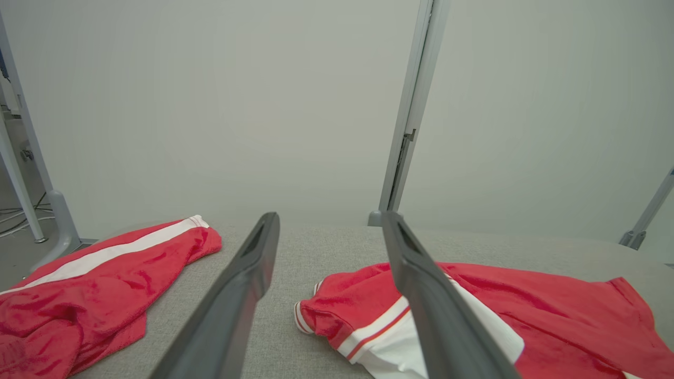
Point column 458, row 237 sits 469 millimetres from the camera.
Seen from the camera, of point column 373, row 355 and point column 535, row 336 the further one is point column 535, row 336.
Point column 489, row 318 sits 213 millimetres from the camera.
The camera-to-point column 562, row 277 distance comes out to 342 millimetres.
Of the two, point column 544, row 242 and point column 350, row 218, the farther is point column 350, row 218.
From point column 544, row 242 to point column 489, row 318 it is 397 millimetres.
